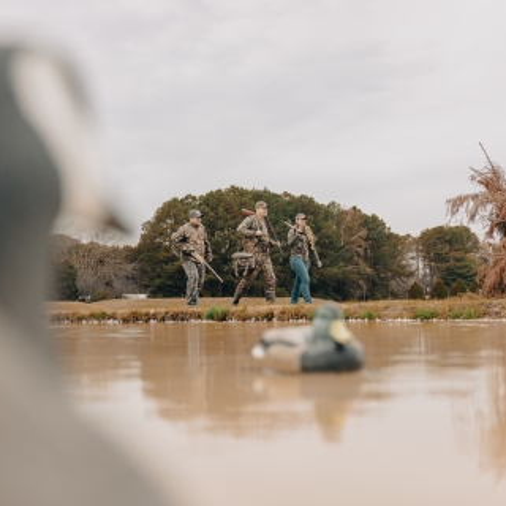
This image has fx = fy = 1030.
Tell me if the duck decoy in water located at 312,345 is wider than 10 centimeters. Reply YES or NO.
YES
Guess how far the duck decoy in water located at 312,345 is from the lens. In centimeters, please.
It's roughly 313.3 centimeters from the lens.
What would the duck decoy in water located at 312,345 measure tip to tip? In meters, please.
Approximately 0.322 meters.
